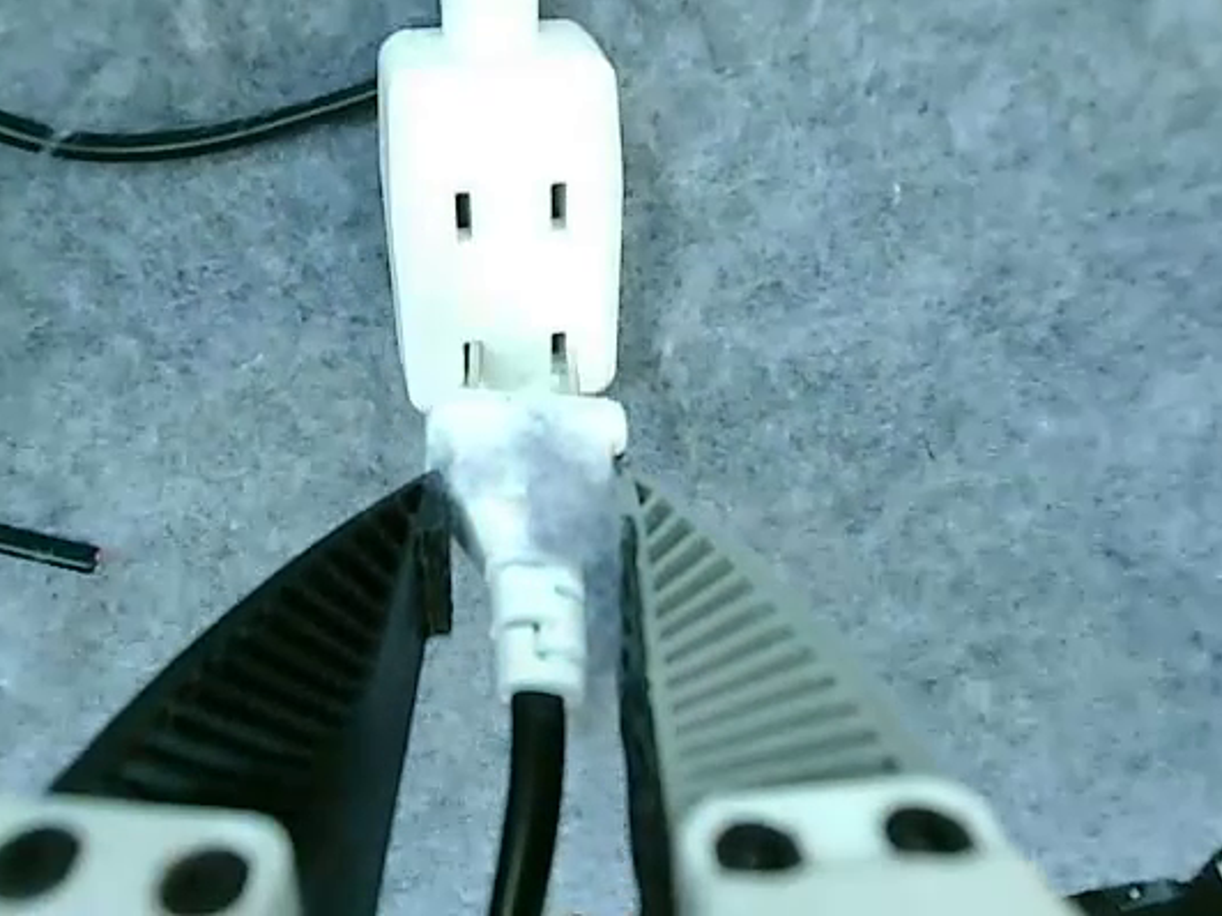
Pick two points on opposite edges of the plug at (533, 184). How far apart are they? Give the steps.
Physical size ~ 3.2 cm
Endpoints: (382, 194), (623, 179)
Size in pixels = sqrt((623 - 382)**2 + (194 - 179)**2) = 241 px
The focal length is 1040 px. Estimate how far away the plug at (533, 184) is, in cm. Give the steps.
Depth = focal length * physical size / size in pixels = 1040 * 3.2 / 241 = 13.8 cm
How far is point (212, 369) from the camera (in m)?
0.168
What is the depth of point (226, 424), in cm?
17.4
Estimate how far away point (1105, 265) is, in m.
0.156
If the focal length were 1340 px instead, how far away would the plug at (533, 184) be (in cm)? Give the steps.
Depth = focal length * physical size / size in pixels = 1340 * 3.2 / 241 = 17.8 cm
